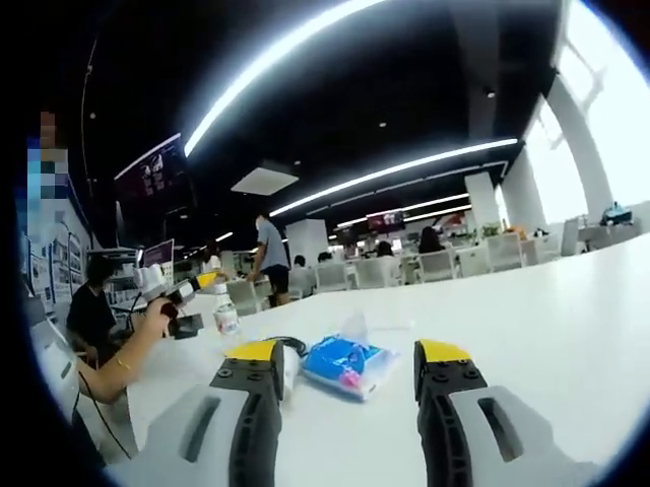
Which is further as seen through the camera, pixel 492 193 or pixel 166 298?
pixel 492 193

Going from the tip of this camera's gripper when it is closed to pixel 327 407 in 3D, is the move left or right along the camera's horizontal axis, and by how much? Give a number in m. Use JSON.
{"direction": "left", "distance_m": 0.034}

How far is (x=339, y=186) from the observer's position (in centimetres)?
470.9

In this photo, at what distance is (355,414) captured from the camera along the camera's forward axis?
21.3cm

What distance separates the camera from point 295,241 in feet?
17.13

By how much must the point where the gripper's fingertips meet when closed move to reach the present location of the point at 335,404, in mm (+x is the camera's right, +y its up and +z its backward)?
(-23, -163, -114)

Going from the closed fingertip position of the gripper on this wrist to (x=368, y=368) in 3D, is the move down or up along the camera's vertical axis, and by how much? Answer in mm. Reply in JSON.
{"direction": "down", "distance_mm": 113}

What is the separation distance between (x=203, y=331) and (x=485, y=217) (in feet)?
19.65

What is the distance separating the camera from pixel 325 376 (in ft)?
0.91

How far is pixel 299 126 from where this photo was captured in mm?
2730

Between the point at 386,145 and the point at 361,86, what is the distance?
162.3 cm

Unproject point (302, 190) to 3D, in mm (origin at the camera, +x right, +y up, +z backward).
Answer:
(-981, 1343, -4897)

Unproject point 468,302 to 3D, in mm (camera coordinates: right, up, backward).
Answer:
(383, -171, -568)

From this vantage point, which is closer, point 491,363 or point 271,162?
point 491,363

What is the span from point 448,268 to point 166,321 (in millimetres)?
2955

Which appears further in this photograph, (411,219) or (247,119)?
(411,219)

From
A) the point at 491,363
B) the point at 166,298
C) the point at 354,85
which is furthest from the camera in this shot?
the point at 354,85

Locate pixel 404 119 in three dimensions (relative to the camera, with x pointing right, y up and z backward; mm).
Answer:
(953, 2008, -2858)

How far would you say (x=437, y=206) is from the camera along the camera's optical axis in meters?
5.02

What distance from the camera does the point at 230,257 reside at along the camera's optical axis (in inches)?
202.66

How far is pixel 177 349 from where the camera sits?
450 millimetres

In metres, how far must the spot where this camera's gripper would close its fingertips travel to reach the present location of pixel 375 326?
0.47

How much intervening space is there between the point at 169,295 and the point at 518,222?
20.664 feet

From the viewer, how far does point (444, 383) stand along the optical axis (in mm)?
63

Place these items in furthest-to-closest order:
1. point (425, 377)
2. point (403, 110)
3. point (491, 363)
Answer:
point (403, 110), point (491, 363), point (425, 377)

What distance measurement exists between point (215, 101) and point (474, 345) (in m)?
2.61

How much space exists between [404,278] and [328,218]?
285.5 cm
